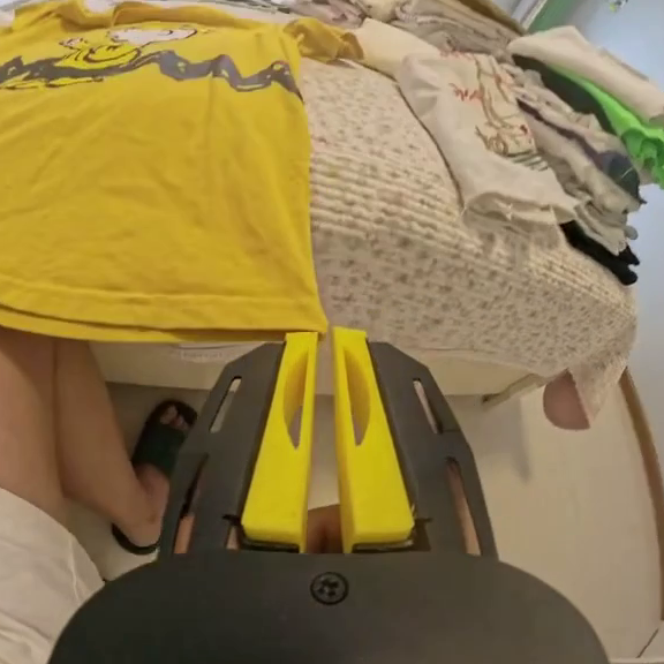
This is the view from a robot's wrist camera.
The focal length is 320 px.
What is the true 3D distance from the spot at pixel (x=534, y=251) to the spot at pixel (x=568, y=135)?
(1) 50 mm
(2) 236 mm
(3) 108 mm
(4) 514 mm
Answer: (2) 236 mm
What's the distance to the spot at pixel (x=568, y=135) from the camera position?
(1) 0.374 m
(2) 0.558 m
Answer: (1) 0.374 m
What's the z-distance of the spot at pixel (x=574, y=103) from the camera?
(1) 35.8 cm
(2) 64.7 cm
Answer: (1) 35.8 cm
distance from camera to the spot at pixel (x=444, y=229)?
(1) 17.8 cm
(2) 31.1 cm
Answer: (2) 31.1 cm
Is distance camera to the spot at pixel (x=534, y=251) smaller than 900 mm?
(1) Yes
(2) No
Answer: (1) Yes
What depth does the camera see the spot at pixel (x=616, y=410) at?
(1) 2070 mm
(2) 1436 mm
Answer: (2) 1436 mm
